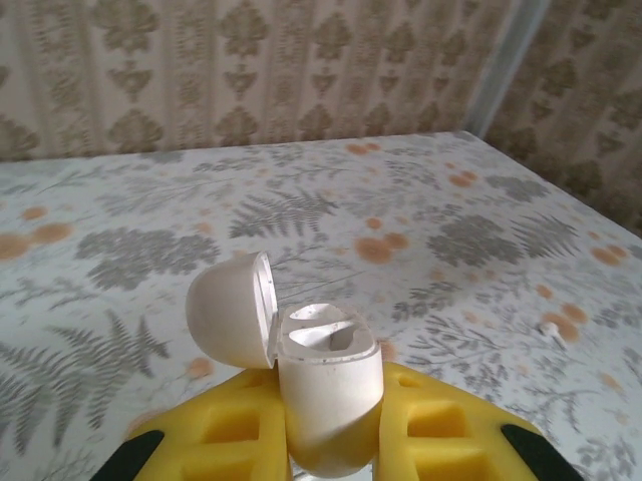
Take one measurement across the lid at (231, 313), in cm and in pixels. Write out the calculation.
True size ≈ 2.0 cm
Edges: (231, 260), (231, 364)
Size in pixels = 364 − 260 = 104 px
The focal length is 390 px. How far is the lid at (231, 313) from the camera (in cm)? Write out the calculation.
Depth = focal length × true size ÷ size in pixels = 390 × 2.0 ÷ 104 = 7.5 cm
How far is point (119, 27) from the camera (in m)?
0.43
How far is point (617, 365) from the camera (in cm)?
39.8
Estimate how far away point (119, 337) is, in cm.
30.7
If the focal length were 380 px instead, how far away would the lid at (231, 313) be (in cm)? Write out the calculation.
Depth = focal length × true size ÷ size in pixels = 380 × 2.0 ÷ 104 = 7.3 cm
